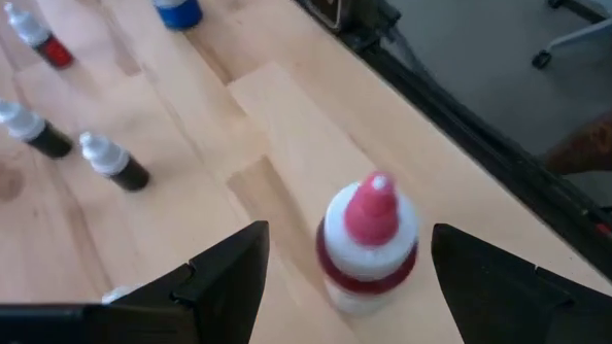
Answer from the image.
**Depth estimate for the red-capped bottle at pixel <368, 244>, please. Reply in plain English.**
The z-distance from the camera to the red-capped bottle at pixel <368, 244> is 0.090m.

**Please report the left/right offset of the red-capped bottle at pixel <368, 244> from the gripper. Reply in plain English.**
The TCP must translate sideways to align with the red-capped bottle at pixel <368, 244>, by 0.001m right.

